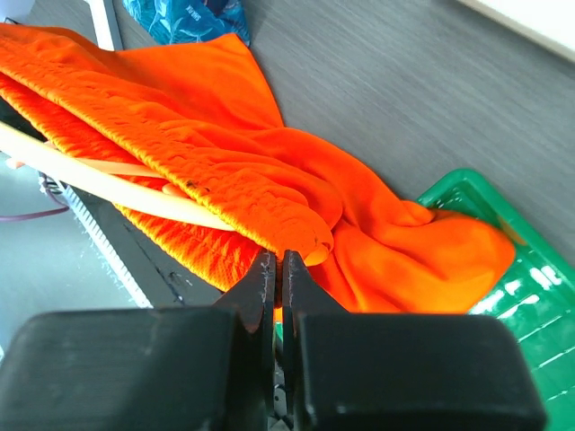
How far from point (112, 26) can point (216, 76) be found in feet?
0.821

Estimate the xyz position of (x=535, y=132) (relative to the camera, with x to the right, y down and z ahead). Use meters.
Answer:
(0.234, -0.078, 0.329)

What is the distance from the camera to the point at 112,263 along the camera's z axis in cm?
55.0

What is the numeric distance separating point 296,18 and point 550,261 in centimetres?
37.4

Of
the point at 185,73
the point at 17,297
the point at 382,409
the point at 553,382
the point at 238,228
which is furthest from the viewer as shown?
the point at 17,297

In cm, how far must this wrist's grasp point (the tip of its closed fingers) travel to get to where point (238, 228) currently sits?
2.4

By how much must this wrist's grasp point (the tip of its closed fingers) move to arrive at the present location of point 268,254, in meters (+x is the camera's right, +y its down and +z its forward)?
(-0.005, -0.003, -0.016)

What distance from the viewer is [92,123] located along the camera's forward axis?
21.8 centimetres

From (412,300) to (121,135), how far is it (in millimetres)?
277

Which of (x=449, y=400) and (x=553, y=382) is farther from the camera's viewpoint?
(x=553, y=382)

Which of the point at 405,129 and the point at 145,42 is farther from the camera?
the point at 145,42

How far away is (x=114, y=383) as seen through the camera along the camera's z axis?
1.20 inches

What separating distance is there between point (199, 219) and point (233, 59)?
0.328 metres

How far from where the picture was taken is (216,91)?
417 millimetres

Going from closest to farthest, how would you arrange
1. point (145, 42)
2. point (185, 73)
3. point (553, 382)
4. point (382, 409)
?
point (382, 409)
point (553, 382)
point (185, 73)
point (145, 42)

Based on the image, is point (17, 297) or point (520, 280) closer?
point (520, 280)

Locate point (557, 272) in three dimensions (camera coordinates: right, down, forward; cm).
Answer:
(21.4, 4.6, 27.7)

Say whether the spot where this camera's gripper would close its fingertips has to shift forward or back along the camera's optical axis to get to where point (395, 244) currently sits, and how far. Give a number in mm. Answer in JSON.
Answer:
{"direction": "forward", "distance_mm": 175}

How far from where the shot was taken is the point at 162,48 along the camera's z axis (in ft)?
1.368

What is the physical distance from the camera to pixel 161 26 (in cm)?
51.1

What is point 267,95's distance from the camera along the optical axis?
16.96 inches

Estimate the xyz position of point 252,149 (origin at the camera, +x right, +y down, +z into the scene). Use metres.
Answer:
(-0.032, -0.059, 0.317)

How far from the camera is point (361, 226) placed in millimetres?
336

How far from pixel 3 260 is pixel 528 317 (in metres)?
0.840

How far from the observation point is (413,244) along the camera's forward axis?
0.323 meters

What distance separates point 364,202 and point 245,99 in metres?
0.198

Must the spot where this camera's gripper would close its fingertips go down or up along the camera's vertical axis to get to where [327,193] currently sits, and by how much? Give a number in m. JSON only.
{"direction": "up", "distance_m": 0.037}
